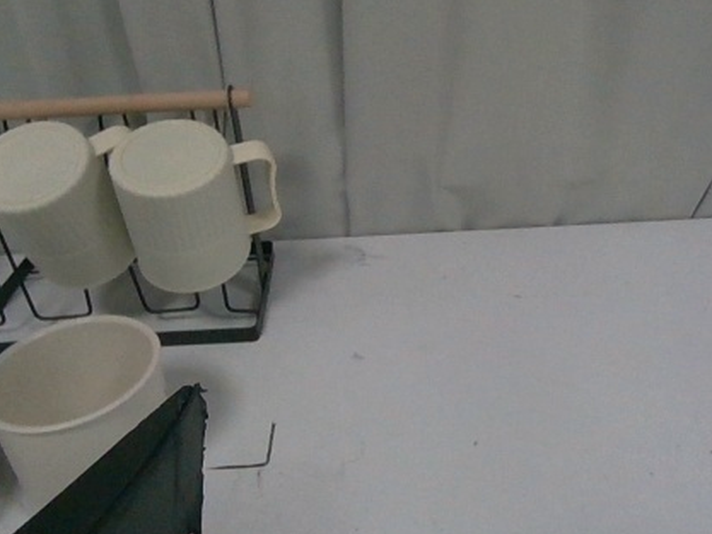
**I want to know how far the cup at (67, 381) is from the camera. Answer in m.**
0.429 m

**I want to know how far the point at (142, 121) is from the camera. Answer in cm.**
52.6 cm

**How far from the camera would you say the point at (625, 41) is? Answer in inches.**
20.8 in

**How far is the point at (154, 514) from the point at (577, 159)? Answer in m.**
0.579 m

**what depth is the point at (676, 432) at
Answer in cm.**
43.5 cm

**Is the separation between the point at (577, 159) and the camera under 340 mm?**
no

